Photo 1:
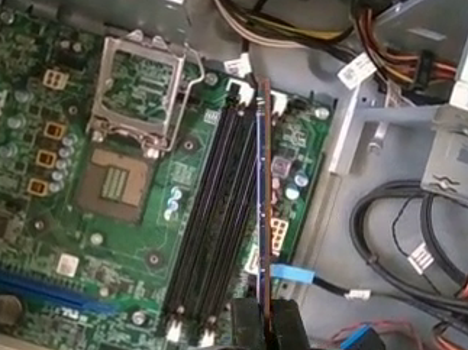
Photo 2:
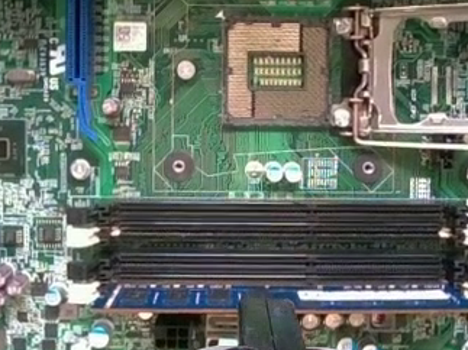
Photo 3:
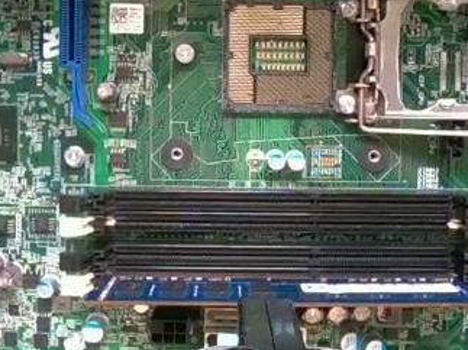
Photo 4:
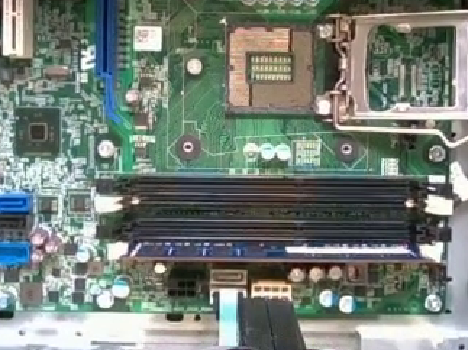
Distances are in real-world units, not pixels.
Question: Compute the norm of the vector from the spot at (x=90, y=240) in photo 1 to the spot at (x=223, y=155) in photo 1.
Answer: 10.0cm or so.

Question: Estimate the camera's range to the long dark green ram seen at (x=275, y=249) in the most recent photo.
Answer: 26.1cm.

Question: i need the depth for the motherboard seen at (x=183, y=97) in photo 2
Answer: The camera is 22.6cm from the motherboard seen at (x=183, y=97) in photo 2.

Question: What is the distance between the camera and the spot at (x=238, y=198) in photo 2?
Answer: I'd estimate 23.0cm.

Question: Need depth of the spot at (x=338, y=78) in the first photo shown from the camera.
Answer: Close to 36.6cm.

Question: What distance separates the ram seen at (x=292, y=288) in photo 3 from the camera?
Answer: I'd say 20.4cm.

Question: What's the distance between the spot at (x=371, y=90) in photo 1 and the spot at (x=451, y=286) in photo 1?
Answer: My estimate is 13.5cm.

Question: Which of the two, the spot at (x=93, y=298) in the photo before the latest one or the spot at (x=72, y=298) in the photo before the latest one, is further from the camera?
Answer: The farther one is the spot at (x=72, y=298) in the photo before the latest one.

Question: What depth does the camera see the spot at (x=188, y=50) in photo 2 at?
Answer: About 22.4cm from the camera.

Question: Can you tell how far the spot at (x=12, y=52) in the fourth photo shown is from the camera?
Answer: It's 25.3cm away.

